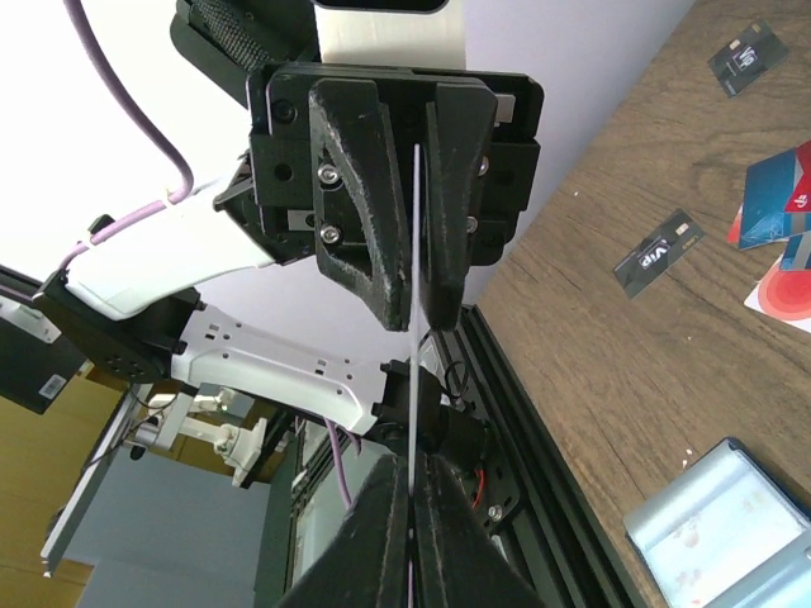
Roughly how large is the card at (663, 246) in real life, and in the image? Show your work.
Physical size ≈ 8.5 cm
Edges: (621, 284), (693, 221)
Apparent size = √((693 - 621)² + (284 - 221)²) = 96 px
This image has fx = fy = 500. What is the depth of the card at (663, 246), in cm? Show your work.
Distance = focal length × physical size / apparent size = 500 × 8.5 / 96 = 44.3 cm
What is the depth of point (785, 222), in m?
0.366
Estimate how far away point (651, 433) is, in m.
0.385
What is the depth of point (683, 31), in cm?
59.2
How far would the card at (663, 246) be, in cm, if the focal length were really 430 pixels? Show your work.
Distance = focal length × physical size / apparent size = 430 × 8.5 / 96 = 38.1 cm
